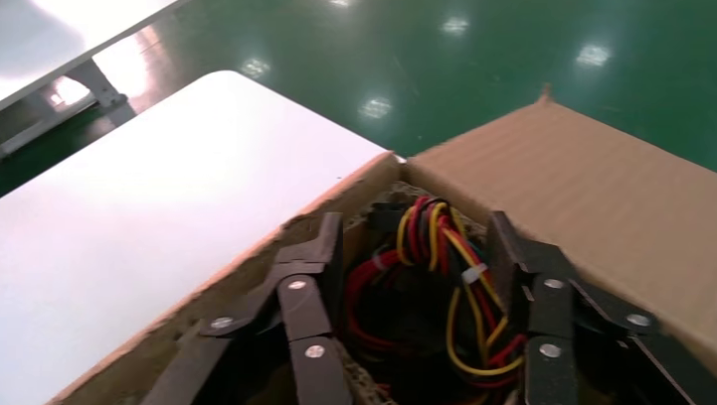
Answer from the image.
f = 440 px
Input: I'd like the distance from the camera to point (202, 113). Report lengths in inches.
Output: 29 inches
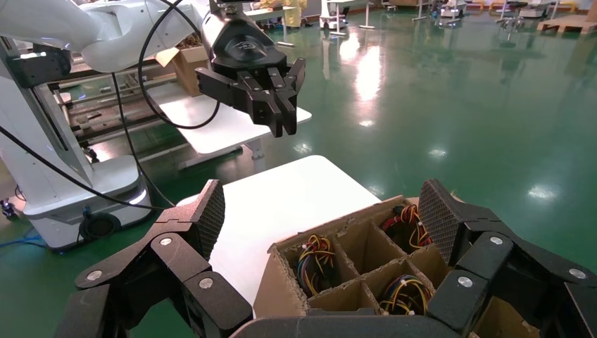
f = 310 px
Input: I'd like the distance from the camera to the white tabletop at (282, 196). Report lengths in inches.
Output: 40 inches
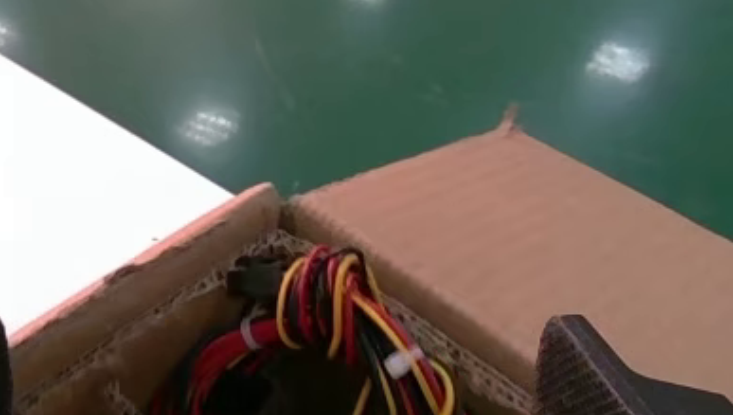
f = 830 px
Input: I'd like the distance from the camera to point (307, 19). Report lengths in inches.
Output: 84 inches
